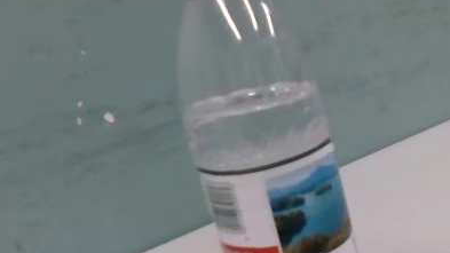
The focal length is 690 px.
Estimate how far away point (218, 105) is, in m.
0.296
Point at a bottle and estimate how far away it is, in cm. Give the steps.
Position in the image: (257, 126)
Edges: (201, 176), (328, 139)
Size in pixels = √((328 − 201)² + (176 − 139)²) = 132 px
True size ≈ 5.9 cm
Depth = focal length × true size / size in pixels = 690 × 5.9 / 132 = 30.8 cm
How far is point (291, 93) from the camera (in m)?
0.292
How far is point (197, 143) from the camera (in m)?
0.309
